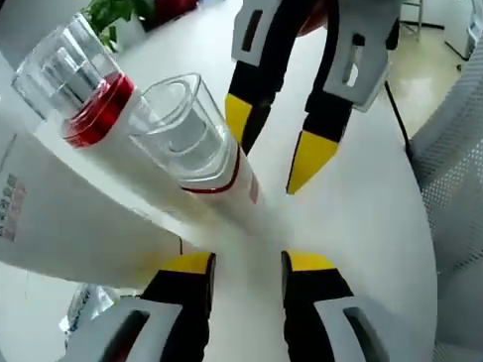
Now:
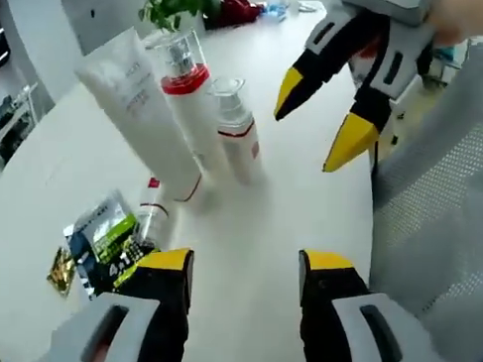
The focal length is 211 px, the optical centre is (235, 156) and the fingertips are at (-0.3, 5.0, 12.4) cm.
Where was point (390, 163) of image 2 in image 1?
[423, 145]
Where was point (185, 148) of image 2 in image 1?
[139, 217]
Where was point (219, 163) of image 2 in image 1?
[204, 214]
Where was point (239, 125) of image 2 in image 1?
[215, 175]
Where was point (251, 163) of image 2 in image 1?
[252, 208]
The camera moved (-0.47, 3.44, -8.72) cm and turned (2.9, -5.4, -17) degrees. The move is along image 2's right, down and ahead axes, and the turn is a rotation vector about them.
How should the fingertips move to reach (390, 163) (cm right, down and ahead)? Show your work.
In image 1: (423, 145)
Lens distortion: too large to triangulate
Depth by eye ≈ 19.4 cm
Right of the camera ≈ 17.7 cm
Down from the camera ≈ 0.7 cm
Offset = (right, down, depth) − fingertips = (17.7, 0.7, 19.4) − (-0.3, 5.0, 12.4) = (18.0, -4.3, 7.0) cm
Would closing now pinch that exact spot? no
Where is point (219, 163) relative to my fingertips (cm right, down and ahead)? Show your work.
In image 1: (204, 214)
Lens distortion: small
With the camera's turn undone = (204, 214) rotated by (-2.9, 5.4, 17) degrees = (206, 216)
Shift in y = 216 − 163 = 53 px
Pixels from centre = 216 − 156 = 60 px
Depth = (focal length × move down − pixels from centre × move ahead) / shift = (211 × 3.44 − 60 × (-8.72)) / 53 = (725.84 − (-523.2)) / 53 = 1249.04 / 53 = 23.6 cm
Right of the camera = (x − centre x) × depth / focal length = (219 − 235) × 23.6 / 211 = -1.8 cm
Down from the camera = (y − centre y) × depth / focal length = (163 − 156) × 23.6 / 211 = 0.8 cm
Offset = (right, down, depth) − fingertips = (-1.8, 0.8, 23.6) − (-0.3, 5.0, 12.4) = (-1.5, -4.2, 11.2) cm
Would closing now pinch that exact spot? no
